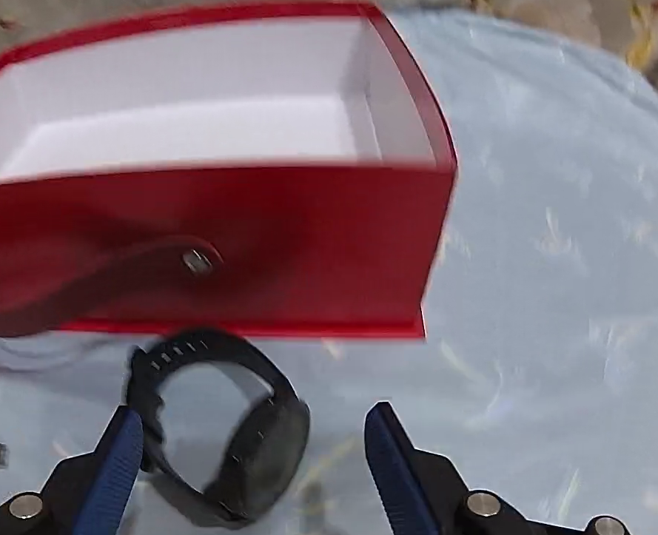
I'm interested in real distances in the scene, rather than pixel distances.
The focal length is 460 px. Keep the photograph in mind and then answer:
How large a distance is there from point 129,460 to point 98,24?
0.364m

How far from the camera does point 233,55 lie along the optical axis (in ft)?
1.131

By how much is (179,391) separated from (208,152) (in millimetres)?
193

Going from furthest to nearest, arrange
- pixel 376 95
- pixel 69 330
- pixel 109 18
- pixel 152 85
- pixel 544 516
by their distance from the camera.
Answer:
1. pixel 109 18
2. pixel 152 85
3. pixel 376 95
4. pixel 69 330
5. pixel 544 516

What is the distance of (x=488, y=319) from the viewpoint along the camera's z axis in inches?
8.73

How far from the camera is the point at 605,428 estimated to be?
177mm

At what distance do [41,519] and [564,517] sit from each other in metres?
0.182

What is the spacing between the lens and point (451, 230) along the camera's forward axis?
0.269m

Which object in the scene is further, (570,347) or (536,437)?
(570,347)

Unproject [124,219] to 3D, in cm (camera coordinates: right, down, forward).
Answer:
(-7.6, -1.9, 16.1)

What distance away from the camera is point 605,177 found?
328mm

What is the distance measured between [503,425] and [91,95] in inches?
15.96

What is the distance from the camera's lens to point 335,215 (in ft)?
0.535

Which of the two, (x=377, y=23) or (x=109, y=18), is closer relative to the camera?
(x=377, y=23)

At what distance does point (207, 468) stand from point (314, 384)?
5.8 cm

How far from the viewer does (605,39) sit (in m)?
0.433

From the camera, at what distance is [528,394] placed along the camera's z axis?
190 millimetres

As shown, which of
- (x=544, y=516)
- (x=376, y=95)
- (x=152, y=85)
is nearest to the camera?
(x=544, y=516)

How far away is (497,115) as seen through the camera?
1.201 feet

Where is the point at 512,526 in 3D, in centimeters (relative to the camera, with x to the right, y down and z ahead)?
(3.5, 4.5, 6.8)

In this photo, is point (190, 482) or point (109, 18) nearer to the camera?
point (190, 482)

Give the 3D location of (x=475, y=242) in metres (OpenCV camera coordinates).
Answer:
(0.087, -0.016, 0.262)

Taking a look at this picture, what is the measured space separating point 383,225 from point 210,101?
0.891 feet
